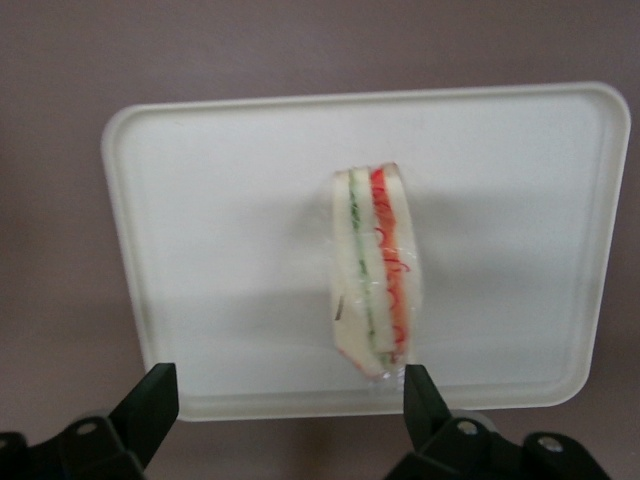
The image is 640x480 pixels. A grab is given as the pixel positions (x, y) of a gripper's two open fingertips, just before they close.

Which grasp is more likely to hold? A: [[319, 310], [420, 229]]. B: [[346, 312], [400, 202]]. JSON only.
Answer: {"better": "A", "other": "too_narrow"}

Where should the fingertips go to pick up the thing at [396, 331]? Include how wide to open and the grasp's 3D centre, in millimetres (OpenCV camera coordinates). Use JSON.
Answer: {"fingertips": [[315, 267], [426, 271]], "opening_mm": 76, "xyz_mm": [33, 16, 266]}

